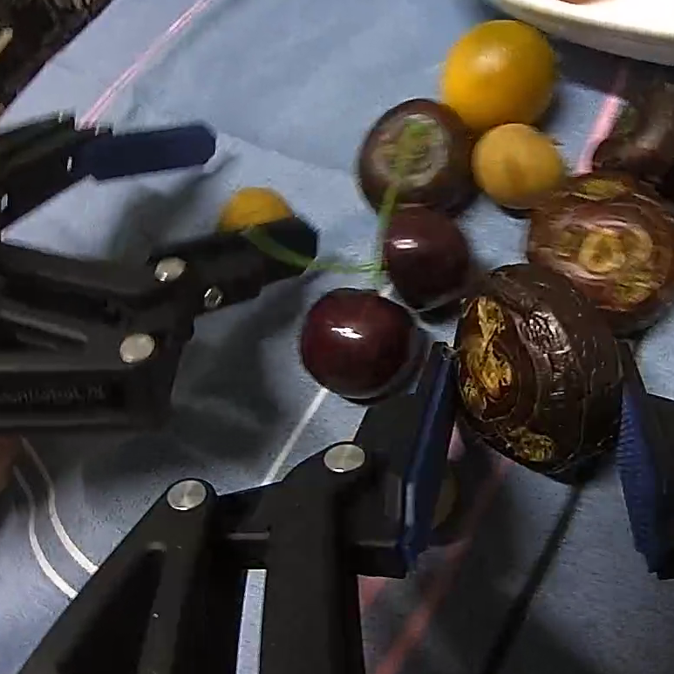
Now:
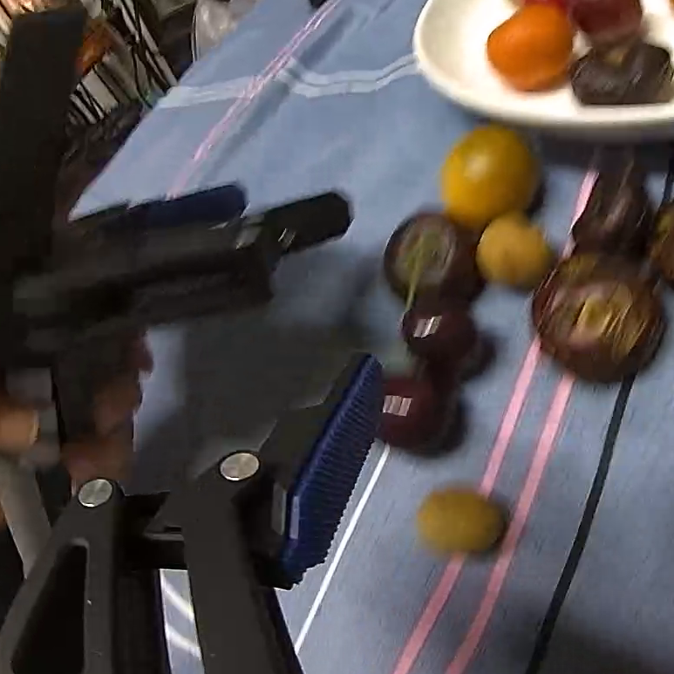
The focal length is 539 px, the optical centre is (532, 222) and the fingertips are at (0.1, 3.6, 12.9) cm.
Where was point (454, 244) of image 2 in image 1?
[447, 146]
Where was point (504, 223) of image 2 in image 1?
[509, 131]
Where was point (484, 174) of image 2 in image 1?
[495, 70]
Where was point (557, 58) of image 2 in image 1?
out of view
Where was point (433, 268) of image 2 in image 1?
[419, 169]
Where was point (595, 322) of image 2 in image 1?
[604, 258]
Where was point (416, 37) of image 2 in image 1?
out of view
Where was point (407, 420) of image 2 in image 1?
[363, 353]
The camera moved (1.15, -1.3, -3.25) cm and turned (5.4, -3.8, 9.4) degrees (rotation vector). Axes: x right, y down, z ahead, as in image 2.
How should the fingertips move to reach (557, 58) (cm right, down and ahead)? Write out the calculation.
In image 1: out of view, so can't triangulate
Depth by eye ≈ 24.0 cm
Right of the camera ≈ 1.2 cm
Down from the camera ≈ -7.5 cm
From the fingertips = (right, down, depth) − fingertips = (1.2, -7.5, 24.0) − (0.1, 3.6, 12.9) = (1.1, -11.1, 11.1) cm
Between the fingers? no
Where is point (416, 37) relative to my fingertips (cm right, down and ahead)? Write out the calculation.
In image 1: out of view, so can't triangulate
Depth by eye ≈ 27.2 cm
Right of the camera ≈ -6.2 cm
Down from the camera ≈ -9.9 cm
From the fingertips = (right, down, depth) − fingertips = (-6.2, -9.9, 27.2) − (0.1, 3.6, 12.9) = (-6.3, -13.5, 14.3) cm
Between the fingers? no
